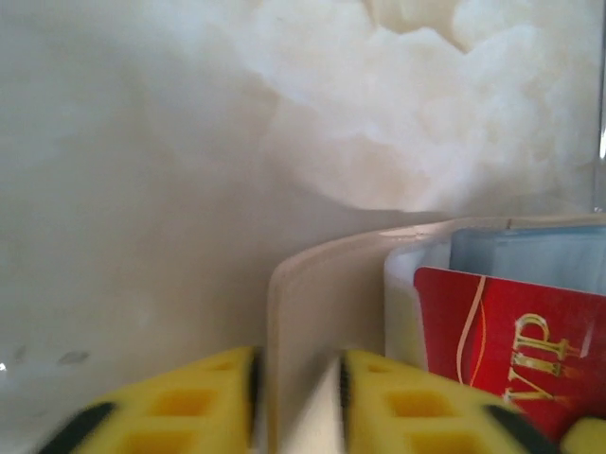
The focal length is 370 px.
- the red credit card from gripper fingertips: 62 mm.
